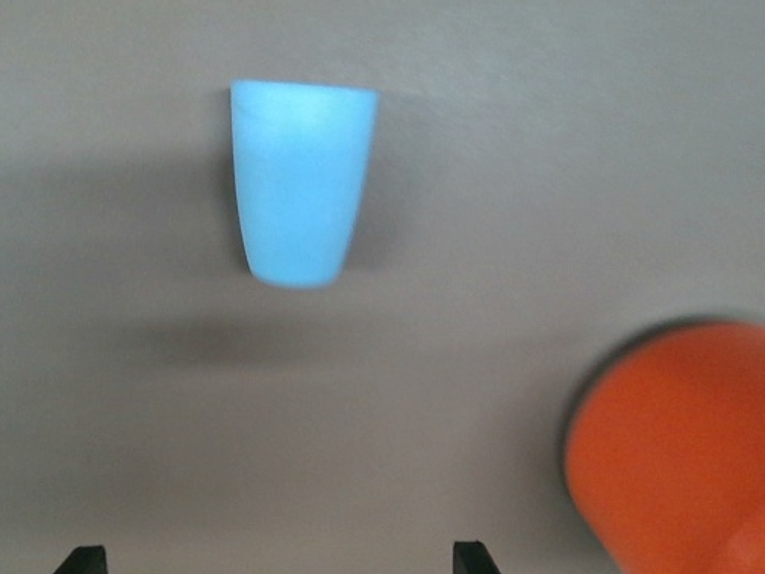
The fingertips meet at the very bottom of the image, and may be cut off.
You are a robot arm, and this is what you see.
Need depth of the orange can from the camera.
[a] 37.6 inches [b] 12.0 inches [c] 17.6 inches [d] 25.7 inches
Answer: b
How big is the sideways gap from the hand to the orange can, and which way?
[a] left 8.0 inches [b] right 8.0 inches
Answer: b
